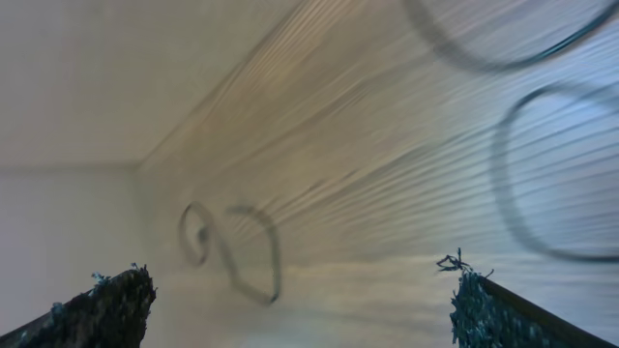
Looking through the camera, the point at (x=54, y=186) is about 924mm away.
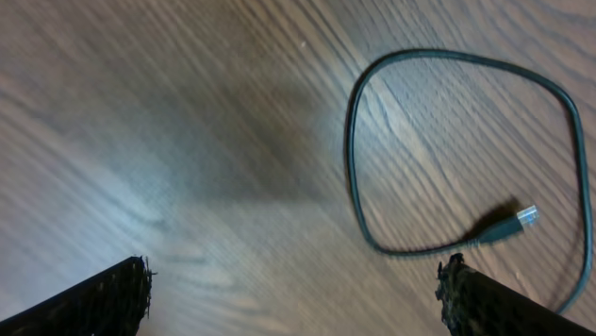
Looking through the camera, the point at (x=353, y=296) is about 228mm away.
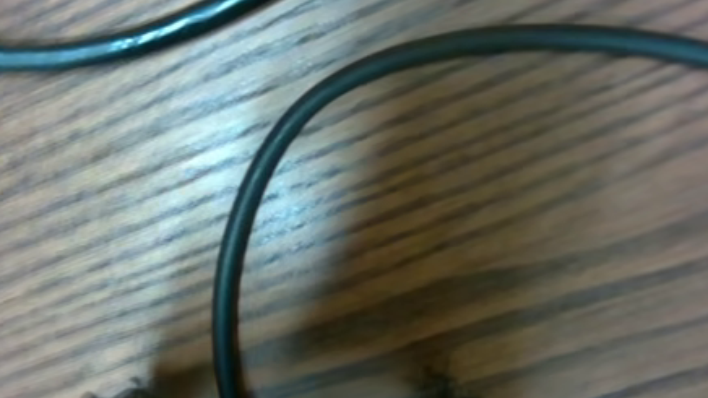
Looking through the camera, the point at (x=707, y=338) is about 94mm away.
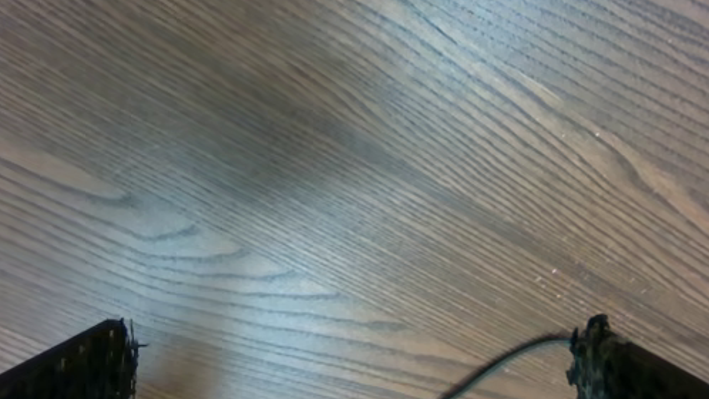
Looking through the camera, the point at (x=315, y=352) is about 303mm away.
